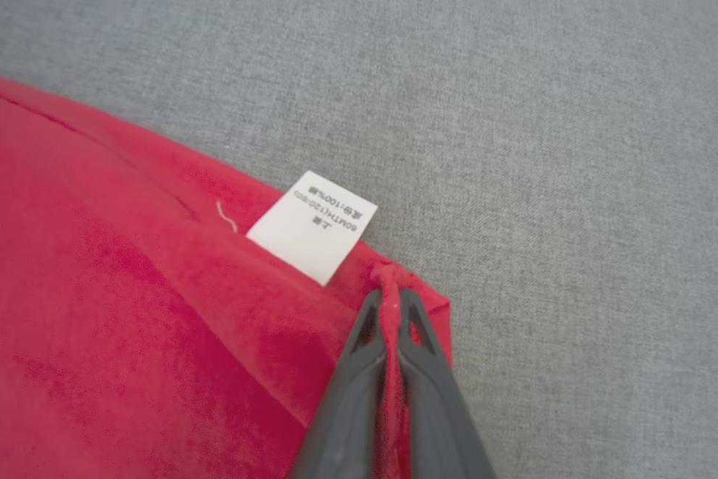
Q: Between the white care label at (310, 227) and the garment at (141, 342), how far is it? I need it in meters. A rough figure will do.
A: 0.06
